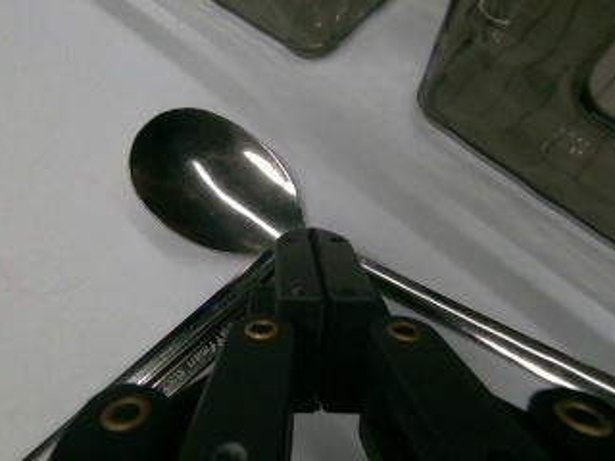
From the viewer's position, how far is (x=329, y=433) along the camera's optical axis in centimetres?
8.4

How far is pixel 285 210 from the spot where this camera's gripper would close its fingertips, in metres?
0.017

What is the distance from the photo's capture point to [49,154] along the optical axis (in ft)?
0.424

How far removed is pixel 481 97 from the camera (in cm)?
11.2

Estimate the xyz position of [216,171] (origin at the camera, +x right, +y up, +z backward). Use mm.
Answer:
(-24, 15, -107)

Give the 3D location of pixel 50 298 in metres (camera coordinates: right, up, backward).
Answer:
(-0.072, -0.019, -0.111)

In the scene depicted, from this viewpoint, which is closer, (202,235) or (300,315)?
(300,315)

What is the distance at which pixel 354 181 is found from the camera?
0.123m

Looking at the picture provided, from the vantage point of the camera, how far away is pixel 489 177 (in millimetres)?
123

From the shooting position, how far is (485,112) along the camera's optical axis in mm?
114

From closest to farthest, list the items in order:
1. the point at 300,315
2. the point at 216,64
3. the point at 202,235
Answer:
the point at 300,315
the point at 202,235
the point at 216,64

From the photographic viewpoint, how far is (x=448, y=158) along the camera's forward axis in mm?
126

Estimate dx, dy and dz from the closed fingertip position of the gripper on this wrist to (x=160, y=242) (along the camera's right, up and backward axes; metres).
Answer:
(-0.040, 0.003, -0.004)

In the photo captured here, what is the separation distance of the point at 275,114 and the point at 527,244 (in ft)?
0.265

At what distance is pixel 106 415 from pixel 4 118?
0.132 meters

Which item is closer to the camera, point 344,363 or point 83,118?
point 344,363

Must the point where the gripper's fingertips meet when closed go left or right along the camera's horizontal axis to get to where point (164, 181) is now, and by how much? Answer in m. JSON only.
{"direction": "left", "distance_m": 0.035}

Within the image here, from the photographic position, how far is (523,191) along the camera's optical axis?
0.121m

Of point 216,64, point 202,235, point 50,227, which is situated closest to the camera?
point 202,235

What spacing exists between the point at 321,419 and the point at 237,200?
0.176ft

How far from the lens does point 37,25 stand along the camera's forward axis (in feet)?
0.501

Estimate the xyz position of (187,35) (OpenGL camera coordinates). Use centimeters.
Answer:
(-4.4, 7.1, -14.7)

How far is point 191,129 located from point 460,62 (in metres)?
0.072

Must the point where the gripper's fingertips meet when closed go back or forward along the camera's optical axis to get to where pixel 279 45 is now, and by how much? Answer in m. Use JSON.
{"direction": "forward", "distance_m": 0.031}
